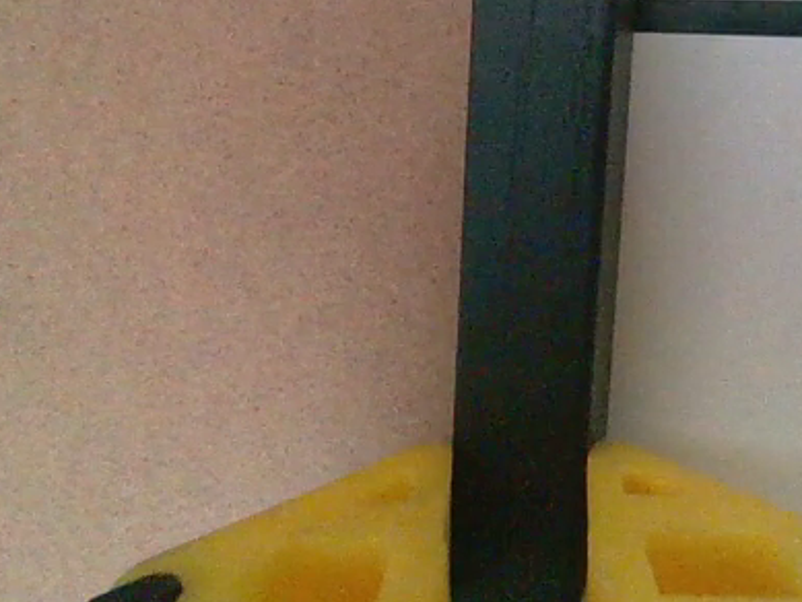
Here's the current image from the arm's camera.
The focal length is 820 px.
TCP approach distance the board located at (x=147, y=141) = 3cm
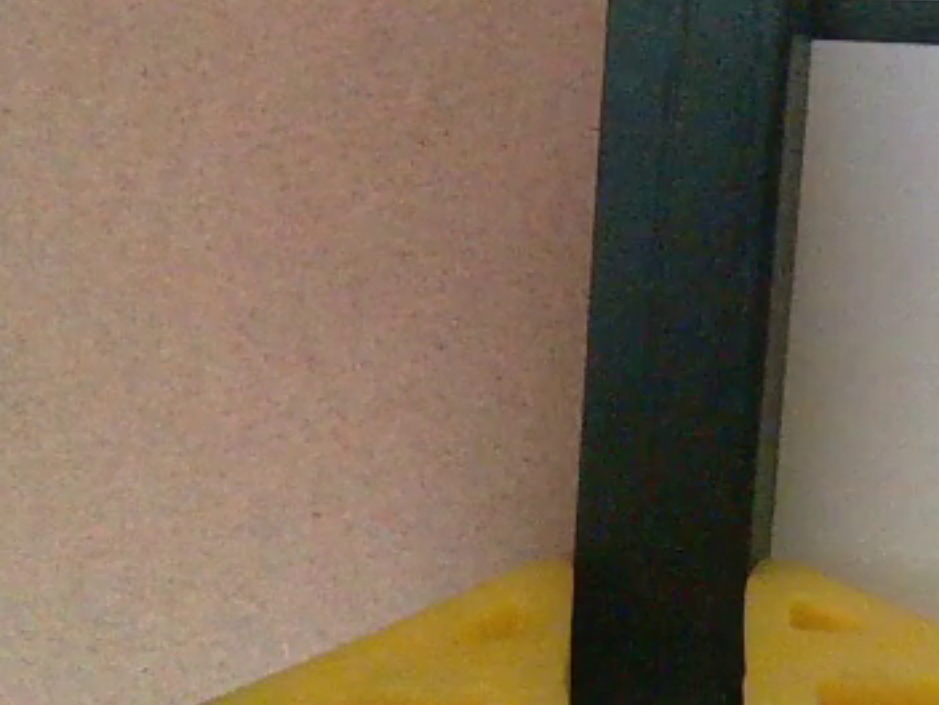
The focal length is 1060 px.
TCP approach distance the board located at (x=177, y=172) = 4cm
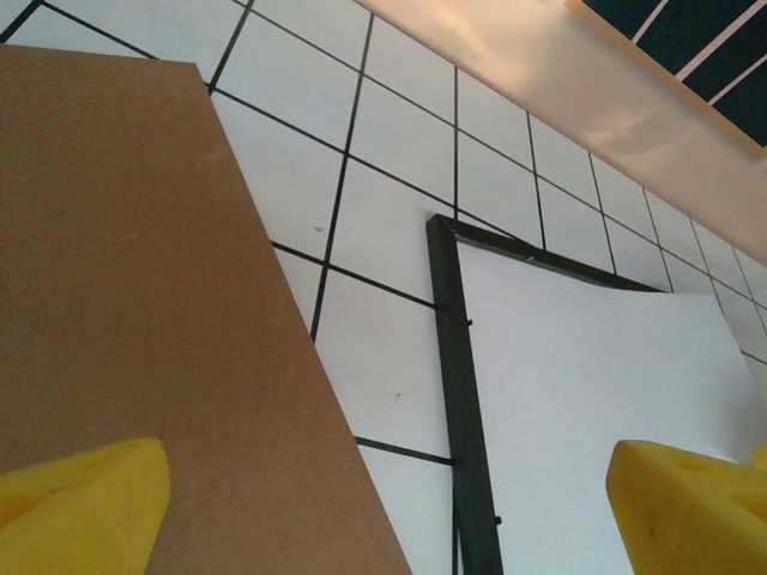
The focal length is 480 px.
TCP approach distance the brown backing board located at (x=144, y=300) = 13cm
